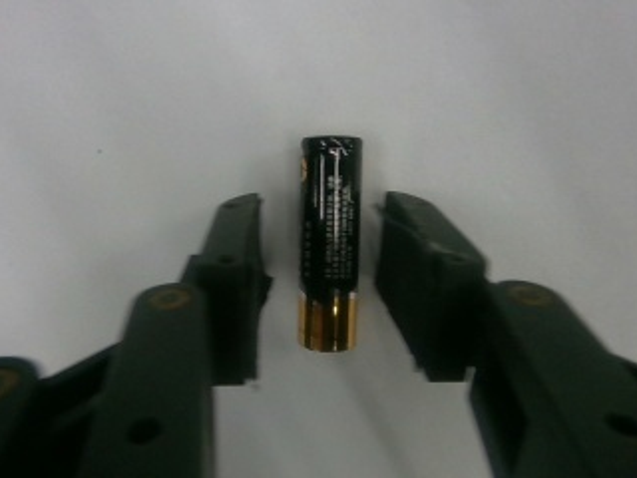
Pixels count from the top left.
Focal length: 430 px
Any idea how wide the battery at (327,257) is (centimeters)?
I'd estimate 1.3 cm.

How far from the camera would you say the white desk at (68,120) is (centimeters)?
Roughly 10.9 cm.

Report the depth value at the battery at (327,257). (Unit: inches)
Approximately 3.8 in.

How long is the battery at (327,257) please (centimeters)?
close to 4.8 cm

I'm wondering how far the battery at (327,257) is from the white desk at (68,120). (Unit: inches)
Approximately 2.9 in.

